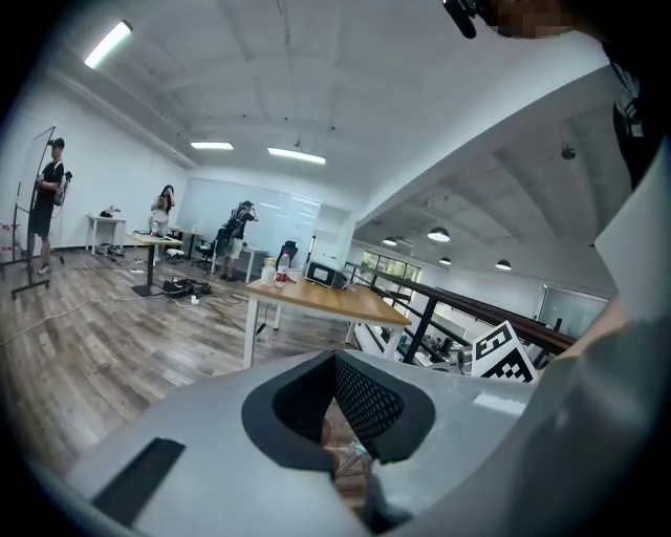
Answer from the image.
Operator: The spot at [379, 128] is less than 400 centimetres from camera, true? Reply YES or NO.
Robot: YES
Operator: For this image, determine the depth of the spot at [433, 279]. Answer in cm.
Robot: That's 754.2 centimetres.
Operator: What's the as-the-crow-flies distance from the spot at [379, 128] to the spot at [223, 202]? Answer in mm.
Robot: My estimate is 4423 millimetres.
